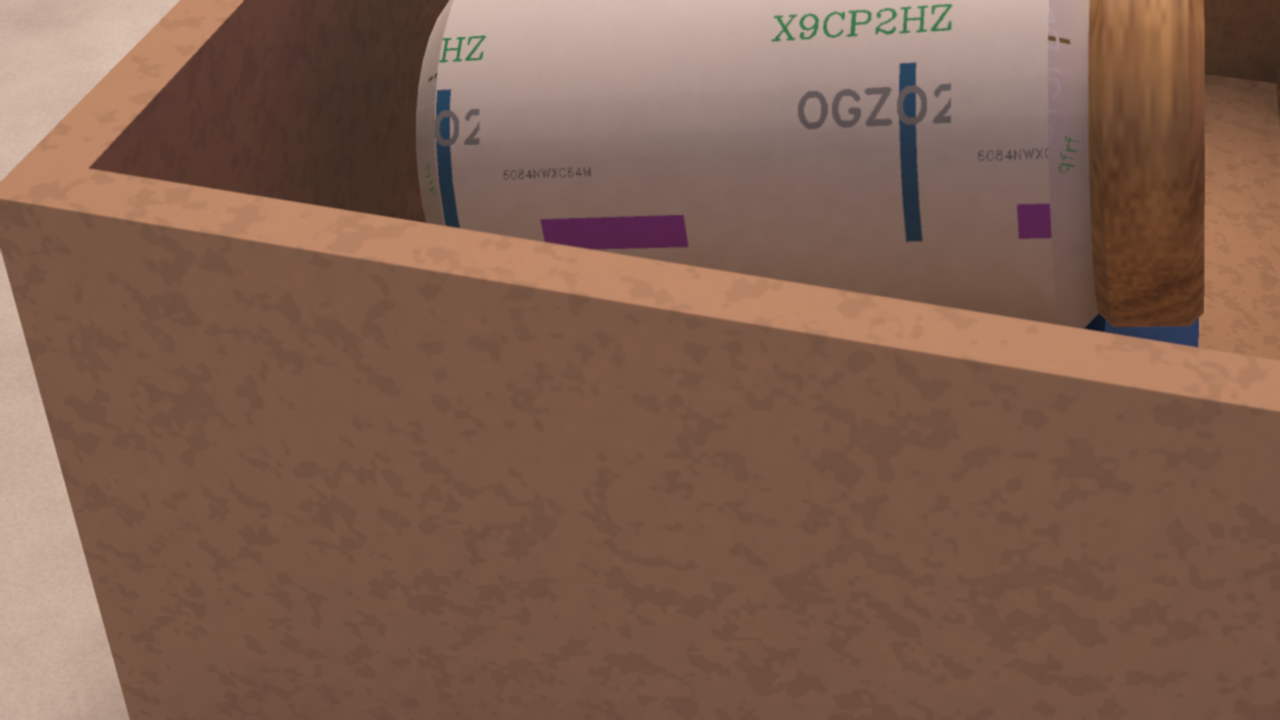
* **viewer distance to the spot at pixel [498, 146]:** 252 mm.
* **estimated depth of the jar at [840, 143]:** 236 mm.
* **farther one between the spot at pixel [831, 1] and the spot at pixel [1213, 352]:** The spot at pixel [831, 1].
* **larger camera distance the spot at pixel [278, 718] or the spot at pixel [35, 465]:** The spot at pixel [35, 465].
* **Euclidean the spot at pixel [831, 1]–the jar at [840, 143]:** 21 mm.
